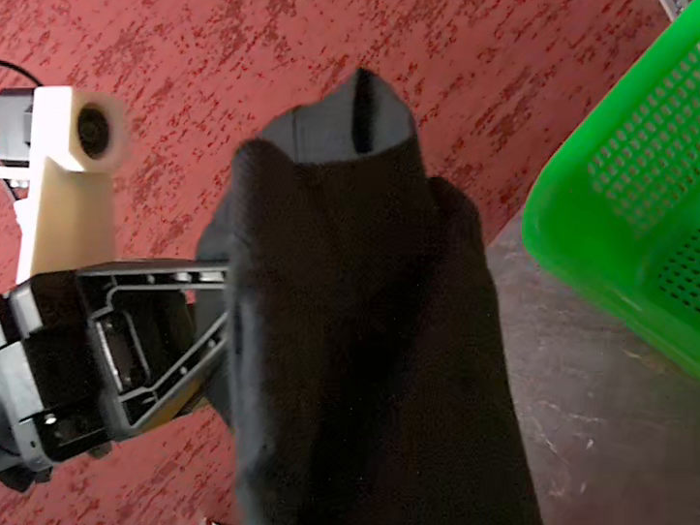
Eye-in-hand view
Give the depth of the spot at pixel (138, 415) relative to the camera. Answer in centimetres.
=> 26 centimetres
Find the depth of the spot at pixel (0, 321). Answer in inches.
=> 10 inches
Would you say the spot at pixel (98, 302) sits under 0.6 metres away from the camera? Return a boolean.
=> true
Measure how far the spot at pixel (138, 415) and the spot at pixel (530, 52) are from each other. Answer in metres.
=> 0.56 metres
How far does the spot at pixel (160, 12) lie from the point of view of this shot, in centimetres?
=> 57 centimetres
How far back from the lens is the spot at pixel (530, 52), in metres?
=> 0.69 metres
